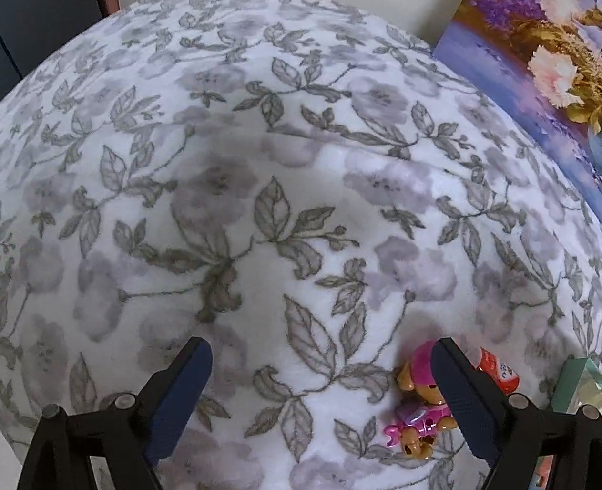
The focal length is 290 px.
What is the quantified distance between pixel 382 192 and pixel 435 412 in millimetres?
167

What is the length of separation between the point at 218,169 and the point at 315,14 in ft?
1.008

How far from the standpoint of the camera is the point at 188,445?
0.147 m

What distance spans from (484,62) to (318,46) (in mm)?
219

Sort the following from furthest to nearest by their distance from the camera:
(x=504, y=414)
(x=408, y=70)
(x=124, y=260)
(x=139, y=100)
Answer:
(x=408, y=70), (x=139, y=100), (x=124, y=260), (x=504, y=414)

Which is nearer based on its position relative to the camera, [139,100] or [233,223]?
[233,223]

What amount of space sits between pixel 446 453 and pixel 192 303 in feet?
0.701

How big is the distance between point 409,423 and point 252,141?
234 mm

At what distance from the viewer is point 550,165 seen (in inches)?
10.71

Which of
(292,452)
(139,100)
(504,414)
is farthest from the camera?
(139,100)

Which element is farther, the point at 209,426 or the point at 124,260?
the point at 124,260

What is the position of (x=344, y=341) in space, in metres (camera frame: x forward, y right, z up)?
(0.182, 0.028, -0.063)

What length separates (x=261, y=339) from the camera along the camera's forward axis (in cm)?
17.7

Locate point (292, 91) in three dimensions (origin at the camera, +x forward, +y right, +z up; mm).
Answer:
(256, -10, 149)

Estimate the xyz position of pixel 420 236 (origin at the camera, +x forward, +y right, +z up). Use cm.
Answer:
(21.3, 9.2, 0.7)

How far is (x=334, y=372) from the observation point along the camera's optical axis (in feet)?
0.571

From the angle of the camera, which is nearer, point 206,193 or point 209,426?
point 209,426

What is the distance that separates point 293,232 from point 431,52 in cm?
34.8

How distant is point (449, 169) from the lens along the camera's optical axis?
24.1 centimetres

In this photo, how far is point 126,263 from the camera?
0.606 feet

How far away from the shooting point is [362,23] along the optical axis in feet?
1.082

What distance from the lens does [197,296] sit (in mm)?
183

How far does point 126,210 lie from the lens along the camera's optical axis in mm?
199
